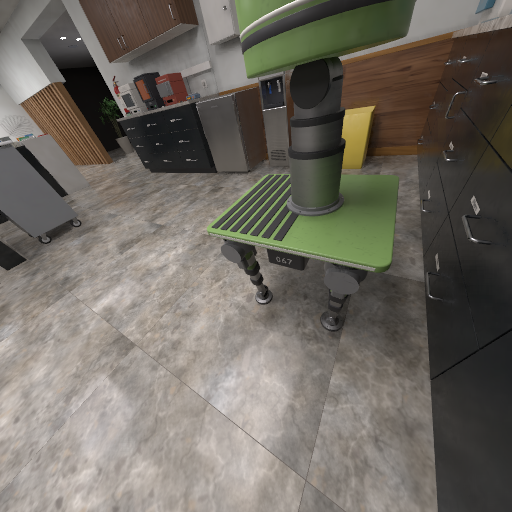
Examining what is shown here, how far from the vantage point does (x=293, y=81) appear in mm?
429

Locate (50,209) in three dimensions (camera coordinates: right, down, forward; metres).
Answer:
(-2.244, -0.508, 2.030)

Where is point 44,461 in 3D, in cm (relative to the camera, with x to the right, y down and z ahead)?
(-78.4, 76.2, 68.9)

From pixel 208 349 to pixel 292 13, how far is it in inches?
41.50

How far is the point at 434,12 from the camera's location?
1442 mm

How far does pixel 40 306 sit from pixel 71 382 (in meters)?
0.84

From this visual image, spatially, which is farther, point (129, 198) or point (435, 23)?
point (129, 198)

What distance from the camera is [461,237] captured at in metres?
0.60

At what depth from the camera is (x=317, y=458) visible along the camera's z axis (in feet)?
1.87

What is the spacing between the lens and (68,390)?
0.86m

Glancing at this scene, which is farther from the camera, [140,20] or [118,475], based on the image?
[140,20]

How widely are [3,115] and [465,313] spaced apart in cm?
1023.4

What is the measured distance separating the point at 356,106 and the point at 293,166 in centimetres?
218.3

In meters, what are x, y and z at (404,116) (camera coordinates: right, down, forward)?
(1.498, -1.407, 1.874)

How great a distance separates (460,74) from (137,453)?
7.760 ft

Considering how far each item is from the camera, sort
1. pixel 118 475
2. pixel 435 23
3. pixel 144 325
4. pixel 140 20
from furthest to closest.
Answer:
pixel 140 20
pixel 435 23
pixel 144 325
pixel 118 475

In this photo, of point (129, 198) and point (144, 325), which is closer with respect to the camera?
point (144, 325)

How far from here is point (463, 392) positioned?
1.400 feet

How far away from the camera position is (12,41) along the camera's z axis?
390.2 cm

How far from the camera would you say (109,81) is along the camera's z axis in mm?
3370

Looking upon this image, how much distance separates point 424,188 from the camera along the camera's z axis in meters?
1.21

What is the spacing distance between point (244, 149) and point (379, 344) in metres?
2.43

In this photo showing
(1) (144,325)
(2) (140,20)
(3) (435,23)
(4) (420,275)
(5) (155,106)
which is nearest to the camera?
(4) (420,275)
